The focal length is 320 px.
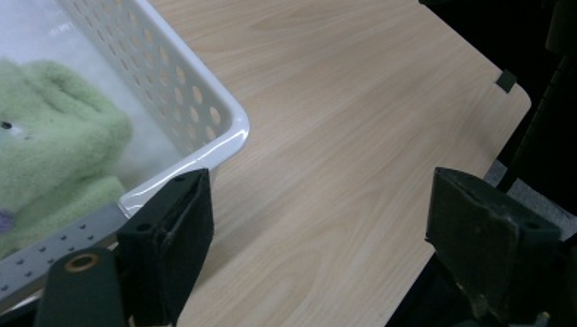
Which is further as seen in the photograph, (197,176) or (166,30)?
(166,30)

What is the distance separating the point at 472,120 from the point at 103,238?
366 mm

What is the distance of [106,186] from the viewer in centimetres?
16.5

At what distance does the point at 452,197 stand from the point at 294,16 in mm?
307

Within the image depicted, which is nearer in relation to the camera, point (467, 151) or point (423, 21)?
point (467, 151)

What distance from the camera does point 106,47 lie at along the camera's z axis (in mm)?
227

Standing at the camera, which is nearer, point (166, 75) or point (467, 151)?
point (166, 75)

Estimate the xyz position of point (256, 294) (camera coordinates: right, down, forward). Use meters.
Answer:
(-0.019, 0.078, 0.190)

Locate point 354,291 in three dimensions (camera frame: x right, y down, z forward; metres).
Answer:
(0.044, 0.085, 0.210)

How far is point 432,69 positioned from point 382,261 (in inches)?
10.12

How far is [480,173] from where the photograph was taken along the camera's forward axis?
308 millimetres

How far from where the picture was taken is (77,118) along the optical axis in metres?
0.164

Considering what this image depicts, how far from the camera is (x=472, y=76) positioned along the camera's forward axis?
39.6 centimetres

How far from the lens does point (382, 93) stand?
1.059 ft

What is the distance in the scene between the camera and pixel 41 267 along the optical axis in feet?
0.318

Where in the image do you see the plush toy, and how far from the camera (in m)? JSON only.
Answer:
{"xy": [52, 157], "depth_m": 0.146}

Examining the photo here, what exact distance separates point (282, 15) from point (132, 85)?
18.3 centimetres

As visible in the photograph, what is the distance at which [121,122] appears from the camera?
17.0 cm
